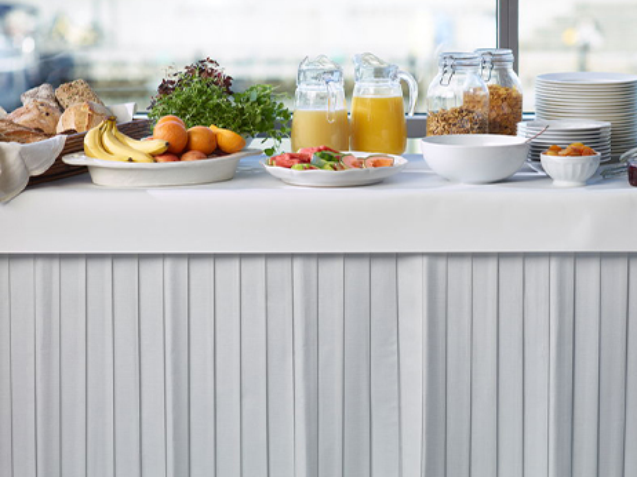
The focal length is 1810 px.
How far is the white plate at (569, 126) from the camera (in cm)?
417.3
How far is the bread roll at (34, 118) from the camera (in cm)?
422.6
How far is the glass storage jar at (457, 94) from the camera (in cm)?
422.6
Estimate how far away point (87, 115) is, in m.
4.20
